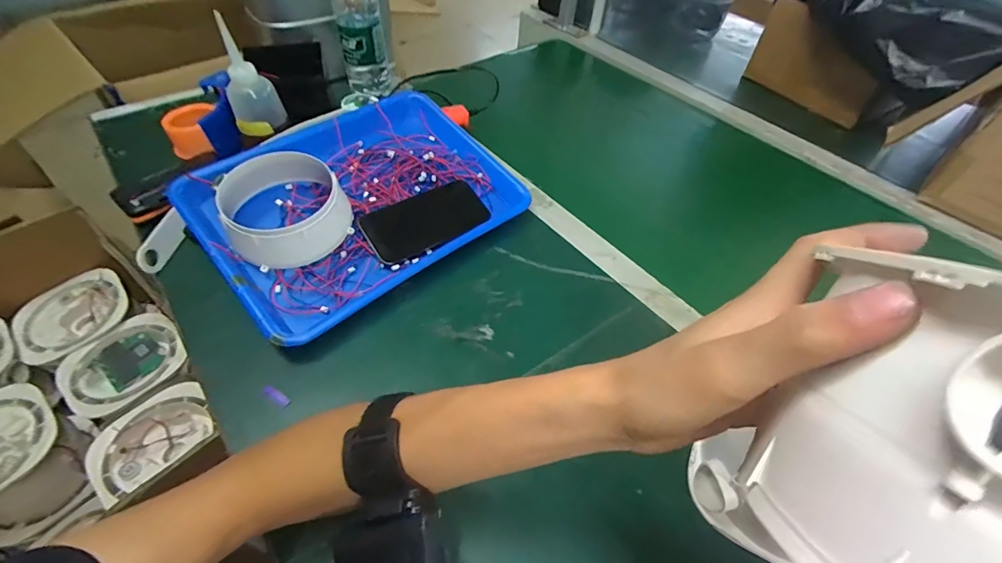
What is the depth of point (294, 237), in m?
0.455
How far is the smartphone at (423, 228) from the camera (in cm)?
52.3
